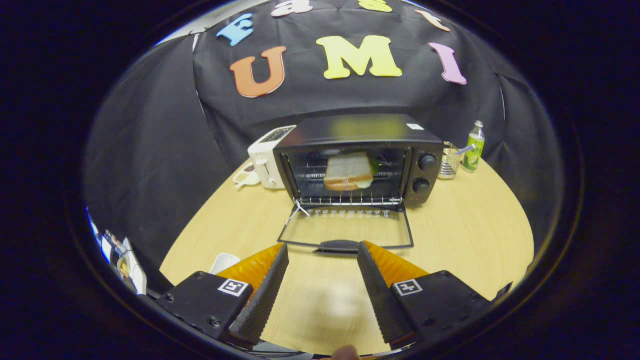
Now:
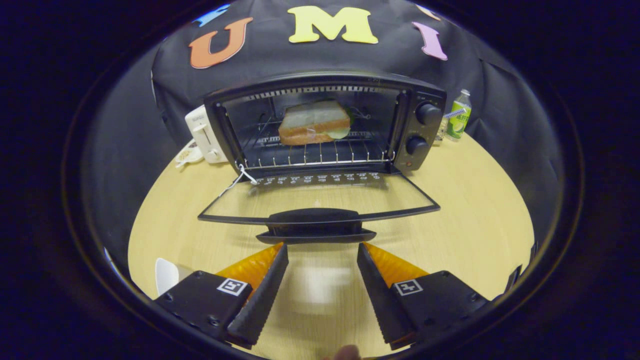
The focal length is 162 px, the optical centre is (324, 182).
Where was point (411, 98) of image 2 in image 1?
[414, 152]
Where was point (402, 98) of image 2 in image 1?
[408, 152]
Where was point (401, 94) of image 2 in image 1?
[407, 150]
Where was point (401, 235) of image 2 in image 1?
[401, 252]
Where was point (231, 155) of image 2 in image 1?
[291, 192]
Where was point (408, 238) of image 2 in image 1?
[406, 255]
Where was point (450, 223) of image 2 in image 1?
[443, 247]
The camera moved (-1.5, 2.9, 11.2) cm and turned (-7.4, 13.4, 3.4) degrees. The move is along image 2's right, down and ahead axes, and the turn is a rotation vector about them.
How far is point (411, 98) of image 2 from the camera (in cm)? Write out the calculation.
In image 1: (414, 152)
Lens distortion: too large to triangulate
Estimated depth ≈ 15.5 cm
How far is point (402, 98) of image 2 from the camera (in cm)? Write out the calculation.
In image 1: (408, 152)
Lens distortion: too large to triangulate
Estimated depth ≈ 15.8 cm
